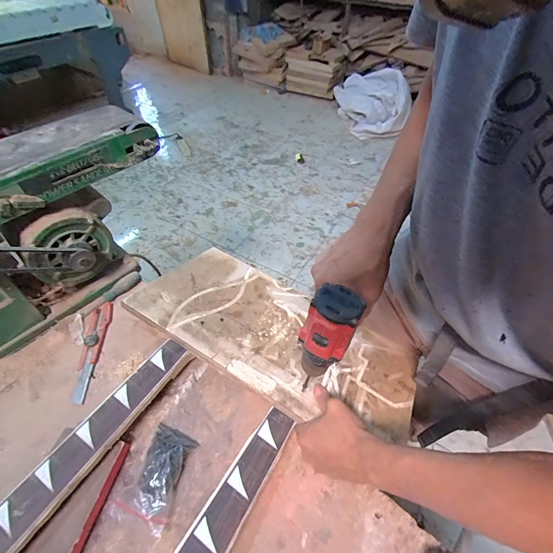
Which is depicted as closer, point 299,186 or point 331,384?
point 331,384

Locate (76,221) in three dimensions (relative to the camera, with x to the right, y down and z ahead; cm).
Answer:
(-34.1, -9.3, 51.0)

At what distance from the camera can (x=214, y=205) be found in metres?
1.891

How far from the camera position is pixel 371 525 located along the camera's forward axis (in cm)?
39.4

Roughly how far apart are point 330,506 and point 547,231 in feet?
1.349

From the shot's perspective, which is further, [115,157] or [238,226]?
[238,226]

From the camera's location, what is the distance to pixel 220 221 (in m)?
1.801

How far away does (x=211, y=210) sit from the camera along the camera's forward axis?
1.861 meters

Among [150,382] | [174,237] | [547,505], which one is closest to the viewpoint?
[547,505]

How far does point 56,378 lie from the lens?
50.5cm

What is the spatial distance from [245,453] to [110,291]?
1.338 feet

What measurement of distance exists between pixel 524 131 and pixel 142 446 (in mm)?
558

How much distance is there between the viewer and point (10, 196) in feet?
1.412

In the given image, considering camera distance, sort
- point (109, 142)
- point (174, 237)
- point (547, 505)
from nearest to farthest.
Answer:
point (547, 505)
point (109, 142)
point (174, 237)

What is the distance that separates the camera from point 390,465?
1.065ft

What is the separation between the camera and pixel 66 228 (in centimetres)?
50.7

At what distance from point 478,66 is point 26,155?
575 millimetres

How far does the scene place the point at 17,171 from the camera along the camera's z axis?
0.431 metres

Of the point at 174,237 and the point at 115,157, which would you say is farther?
the point at 174,237

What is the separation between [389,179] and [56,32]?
2.589m

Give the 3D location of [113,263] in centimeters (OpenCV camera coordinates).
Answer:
(-33.7, -2.8, 62.0)

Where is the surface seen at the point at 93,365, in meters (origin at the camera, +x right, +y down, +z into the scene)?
(-0.314, 0.153, 0.515)

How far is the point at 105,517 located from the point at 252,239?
1.442 m
